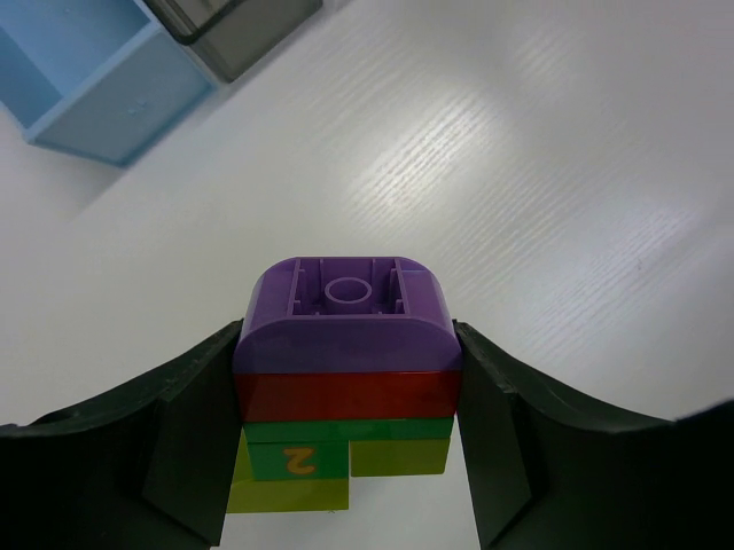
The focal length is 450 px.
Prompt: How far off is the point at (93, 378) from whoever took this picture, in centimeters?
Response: The point at (93, 378) sits about 26.4 cm away.

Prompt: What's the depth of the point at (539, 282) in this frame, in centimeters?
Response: Around 26.4 cm.

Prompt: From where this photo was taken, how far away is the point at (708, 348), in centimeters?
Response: Around 26.8 cm.

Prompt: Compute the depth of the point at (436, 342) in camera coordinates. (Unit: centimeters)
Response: It's 11.9 cm away.

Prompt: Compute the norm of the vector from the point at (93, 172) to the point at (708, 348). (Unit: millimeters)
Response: It's about 378 mm.

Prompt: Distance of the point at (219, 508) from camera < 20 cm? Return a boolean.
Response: true

